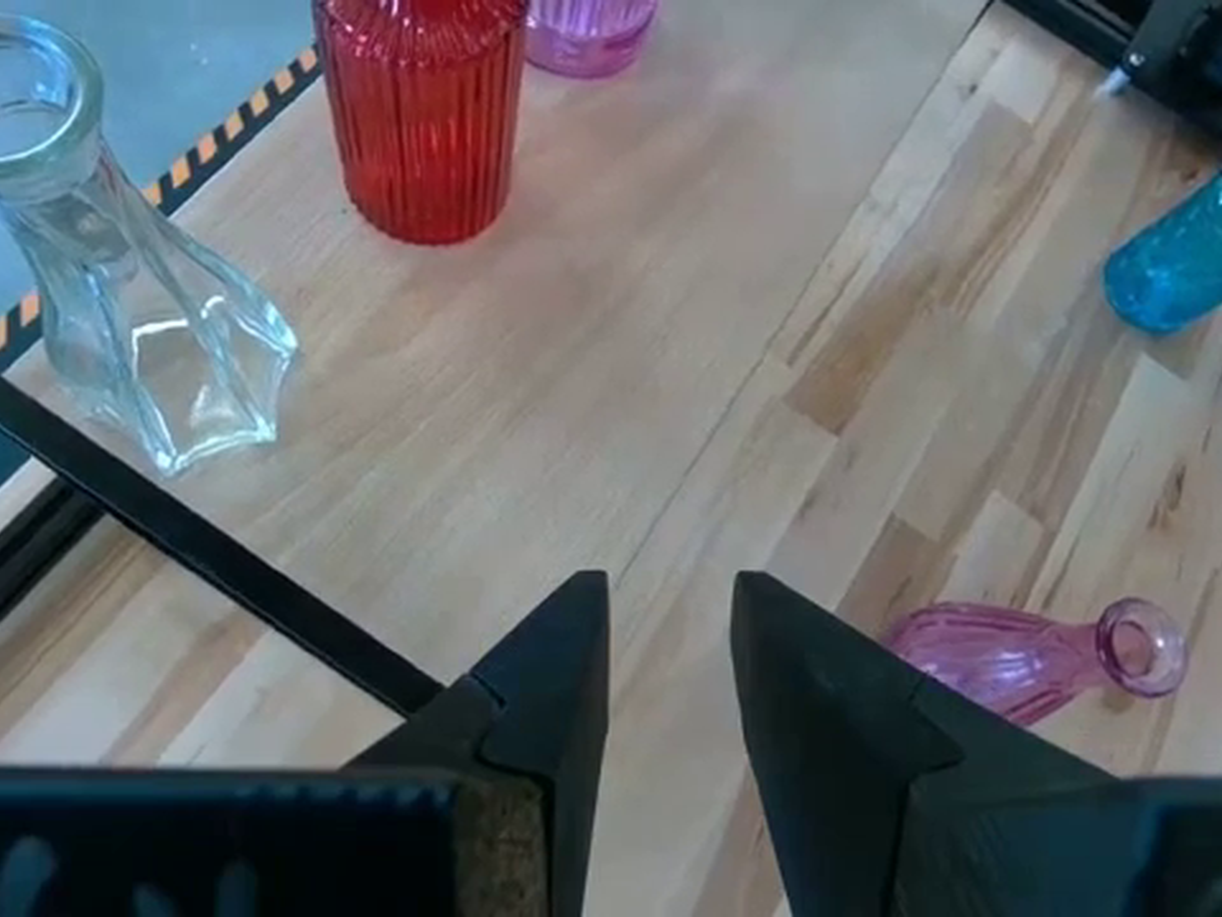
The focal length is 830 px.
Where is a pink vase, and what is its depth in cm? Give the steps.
Pixel: (1017, 661)
Endpoints: (1035, 614), (1038, 719)
Size in the image = √((1038 − 1035)² + (719 − 614)²) = 105 px
True size ≈ 4.6 cm
Depth = focal length × true size / size in the image = 830 × 4.6 / 105 = 36.4 cm
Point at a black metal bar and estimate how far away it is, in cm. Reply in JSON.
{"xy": [138, 505], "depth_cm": 22.1}
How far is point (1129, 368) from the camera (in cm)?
50.7
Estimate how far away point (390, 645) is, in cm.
24.8
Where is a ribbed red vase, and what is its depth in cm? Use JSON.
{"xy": [423, 54], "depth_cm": 22.5}
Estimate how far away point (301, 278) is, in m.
0.280
